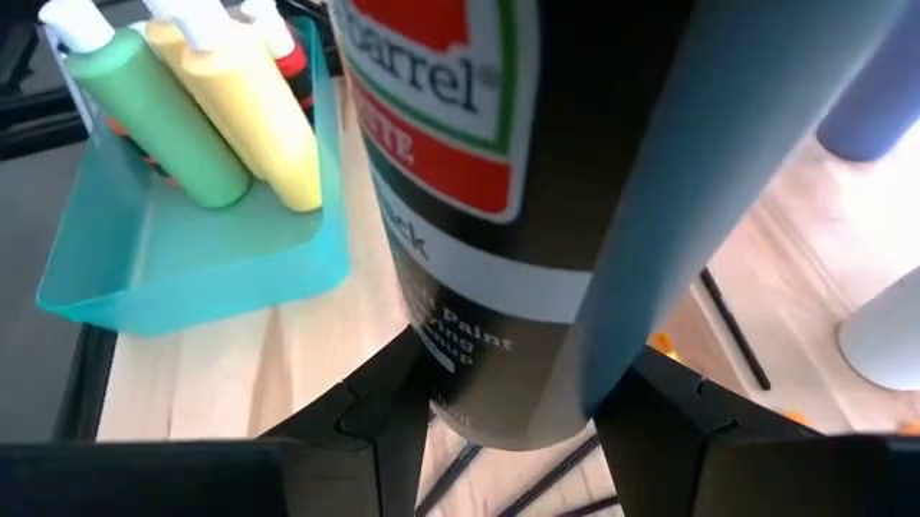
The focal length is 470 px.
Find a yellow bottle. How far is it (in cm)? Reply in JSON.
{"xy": [227, 66], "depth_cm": 27.0}
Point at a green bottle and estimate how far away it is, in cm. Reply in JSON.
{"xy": [112, 63], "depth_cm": 28.3}
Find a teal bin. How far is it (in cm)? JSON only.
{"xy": [164, 264], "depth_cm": 37.1}
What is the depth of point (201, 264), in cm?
36.5
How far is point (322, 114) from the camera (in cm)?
37.1
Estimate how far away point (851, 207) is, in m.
0.320
